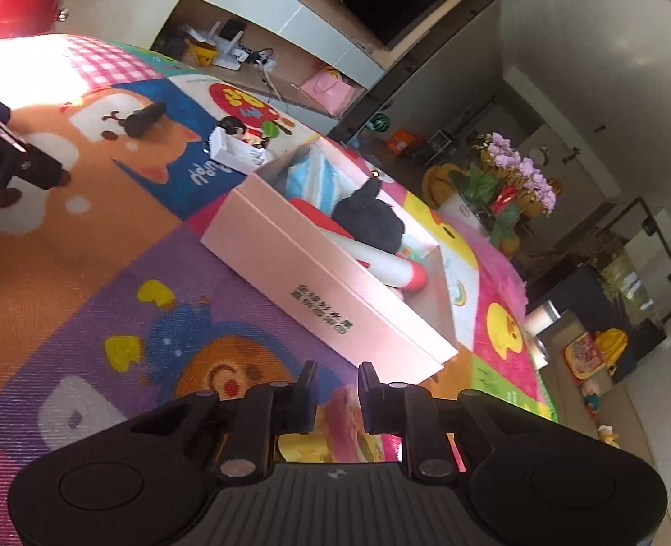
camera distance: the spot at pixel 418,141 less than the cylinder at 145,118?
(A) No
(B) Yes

A

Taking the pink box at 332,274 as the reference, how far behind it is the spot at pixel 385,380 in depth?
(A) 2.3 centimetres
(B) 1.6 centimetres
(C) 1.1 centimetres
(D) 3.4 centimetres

D

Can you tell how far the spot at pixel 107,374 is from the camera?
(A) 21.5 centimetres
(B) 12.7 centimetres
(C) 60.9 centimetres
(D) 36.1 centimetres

B

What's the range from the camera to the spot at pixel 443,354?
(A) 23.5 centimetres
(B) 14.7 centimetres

A

